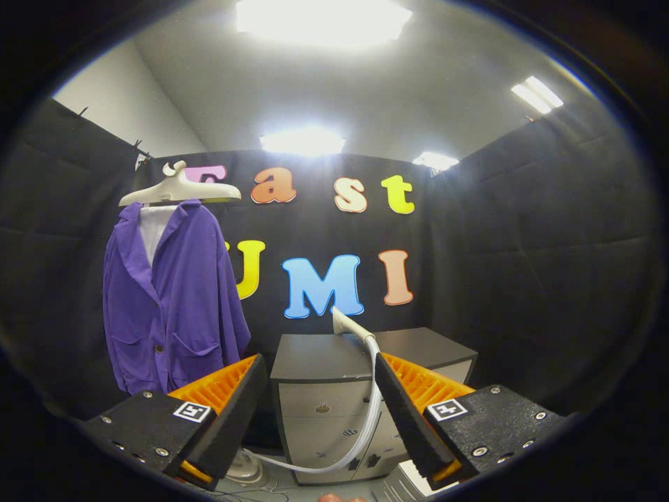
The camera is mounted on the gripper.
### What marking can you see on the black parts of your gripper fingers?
Each one has a square black-and-white fiducial marker on it.

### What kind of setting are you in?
I am in an indoor space enclosed by black curtains, with bright ceiling lights overhead.

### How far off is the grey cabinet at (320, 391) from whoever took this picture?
Approximately 0.39 meters.

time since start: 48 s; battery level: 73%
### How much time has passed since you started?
48 seconds have passed since I started.

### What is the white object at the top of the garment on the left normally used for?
It is a hanger, normally used for hanging up clothes.

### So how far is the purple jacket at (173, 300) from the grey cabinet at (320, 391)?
Roughly 0.39 meters.

